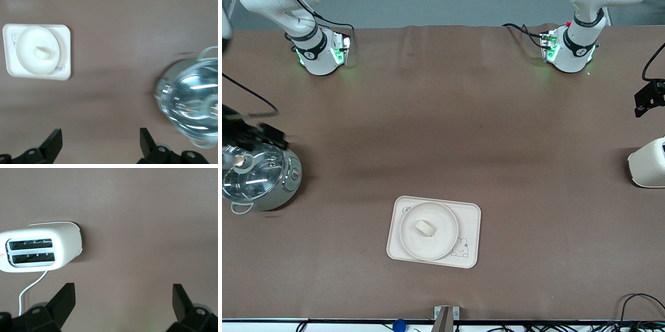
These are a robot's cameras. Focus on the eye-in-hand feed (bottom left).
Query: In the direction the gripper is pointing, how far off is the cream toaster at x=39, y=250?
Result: 32.8 cm
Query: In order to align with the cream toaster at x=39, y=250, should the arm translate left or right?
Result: left
